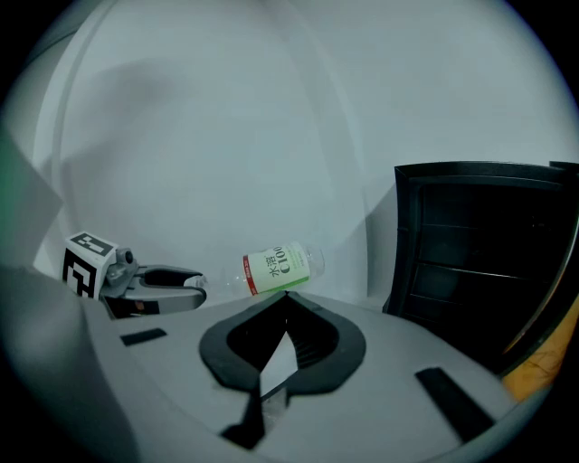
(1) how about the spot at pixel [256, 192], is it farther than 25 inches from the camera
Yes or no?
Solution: no
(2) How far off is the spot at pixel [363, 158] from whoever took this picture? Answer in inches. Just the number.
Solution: 19.6
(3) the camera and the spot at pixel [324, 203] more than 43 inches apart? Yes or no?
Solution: no
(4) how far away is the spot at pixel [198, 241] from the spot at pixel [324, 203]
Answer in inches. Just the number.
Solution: 19.9
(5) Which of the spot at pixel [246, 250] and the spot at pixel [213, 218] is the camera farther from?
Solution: spot at pixel [246, 250]
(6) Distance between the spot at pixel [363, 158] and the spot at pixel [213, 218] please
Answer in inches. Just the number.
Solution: 23.6
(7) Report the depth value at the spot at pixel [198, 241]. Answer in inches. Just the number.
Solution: 12.4
